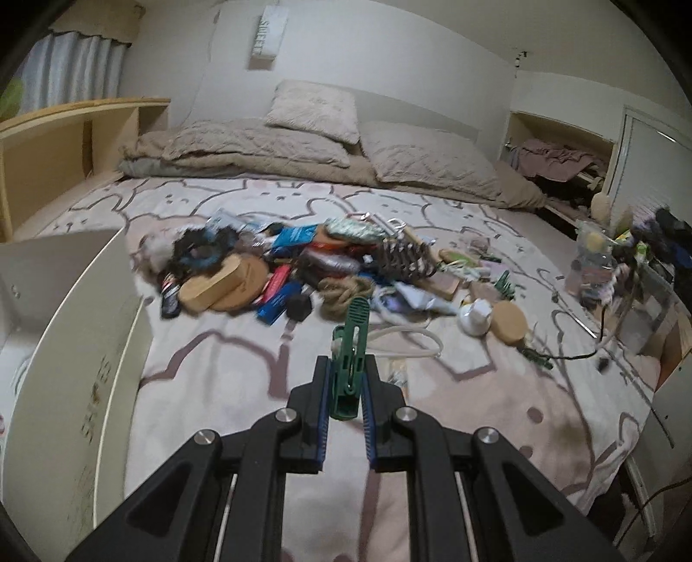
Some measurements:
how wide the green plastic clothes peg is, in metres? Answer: 0.014
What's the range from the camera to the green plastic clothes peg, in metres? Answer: 0.108
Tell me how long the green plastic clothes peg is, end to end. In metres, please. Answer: 0.055
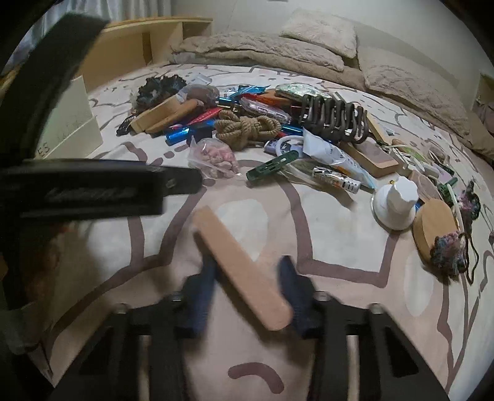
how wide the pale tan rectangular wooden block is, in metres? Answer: 0.017
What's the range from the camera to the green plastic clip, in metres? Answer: 0.172
